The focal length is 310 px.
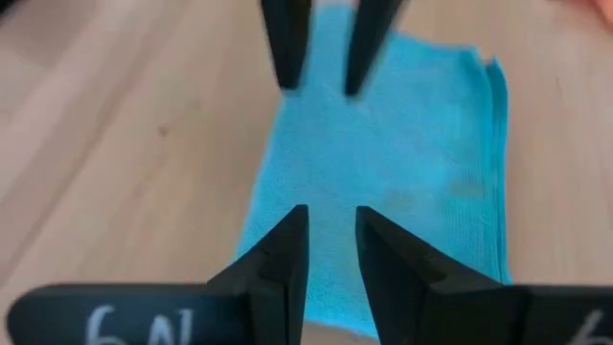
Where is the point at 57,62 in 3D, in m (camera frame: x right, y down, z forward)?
(-0.148, -0.066, 0.185)

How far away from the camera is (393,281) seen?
0.238ft

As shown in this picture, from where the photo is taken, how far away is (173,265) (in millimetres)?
152

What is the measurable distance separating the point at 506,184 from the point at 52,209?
0.873 ft

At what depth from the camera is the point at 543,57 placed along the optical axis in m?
0.268

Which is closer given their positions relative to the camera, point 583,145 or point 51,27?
point 51,27

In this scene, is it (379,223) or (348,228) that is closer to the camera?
(379,223)

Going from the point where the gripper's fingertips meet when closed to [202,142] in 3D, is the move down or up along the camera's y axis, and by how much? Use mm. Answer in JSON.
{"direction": "up", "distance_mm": 36}

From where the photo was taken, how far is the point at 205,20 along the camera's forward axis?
0.217 m

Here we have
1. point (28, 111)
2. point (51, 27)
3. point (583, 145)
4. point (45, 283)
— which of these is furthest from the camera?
point (583, 145)

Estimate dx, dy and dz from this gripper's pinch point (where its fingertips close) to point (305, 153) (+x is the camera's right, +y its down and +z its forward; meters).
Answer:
(-0.011, -0.030, 0.078)

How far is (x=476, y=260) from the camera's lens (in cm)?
17.4

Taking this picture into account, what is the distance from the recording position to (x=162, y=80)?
0.630ft

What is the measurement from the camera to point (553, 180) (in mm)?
216

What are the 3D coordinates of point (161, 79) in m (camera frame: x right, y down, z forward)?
(-0.089, -0.058, 0.193)

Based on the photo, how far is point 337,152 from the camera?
192mm

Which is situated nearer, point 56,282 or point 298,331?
point 298,331

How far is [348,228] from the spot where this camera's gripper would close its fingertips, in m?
0.067

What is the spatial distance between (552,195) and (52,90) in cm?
32.3

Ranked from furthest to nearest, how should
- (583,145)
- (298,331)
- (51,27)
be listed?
1. (583,145)
2. (51,27)
3. (298,331)

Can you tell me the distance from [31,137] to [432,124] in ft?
0.781

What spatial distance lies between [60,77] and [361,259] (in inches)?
7.90

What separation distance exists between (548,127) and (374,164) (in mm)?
152

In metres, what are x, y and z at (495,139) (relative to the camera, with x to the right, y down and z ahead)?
(0.130, -0.023, 0.210)

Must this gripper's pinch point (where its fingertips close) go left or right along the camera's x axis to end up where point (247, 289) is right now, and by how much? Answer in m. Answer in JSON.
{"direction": "left", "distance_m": 0.017}

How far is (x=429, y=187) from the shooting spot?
192 mm

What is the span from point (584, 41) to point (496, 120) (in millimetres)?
168
